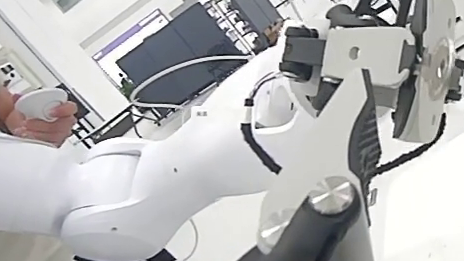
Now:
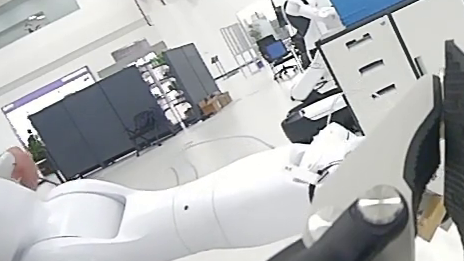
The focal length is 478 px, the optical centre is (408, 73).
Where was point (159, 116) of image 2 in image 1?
[230, 48]
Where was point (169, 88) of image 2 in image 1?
[235, 20]
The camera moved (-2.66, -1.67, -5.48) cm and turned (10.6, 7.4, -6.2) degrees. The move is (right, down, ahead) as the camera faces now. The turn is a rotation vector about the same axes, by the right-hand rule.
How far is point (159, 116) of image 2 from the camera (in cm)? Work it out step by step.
In image 1: (230, 48)
Lens distortion: small
Corrected for the turn = (230, 48) rotated by (-10.6, -7.4, 6.2) degrees = (154, 114)
Disparity in x = 154 − 159 = -5 px, too small to triangulate
Depth by eye ≈ 547.9 cm
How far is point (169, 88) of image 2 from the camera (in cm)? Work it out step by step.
In image 1: (235, 20)
Lens distortion: small
Corrected for the turn = (235, 20) rotated by (-10.6, -7.4, 6.2) degrees = (165, 85)
Disparity in x = 165 − 169 = -4 px, too small to triangulate
Depth by eye ≈ 558.3 cm
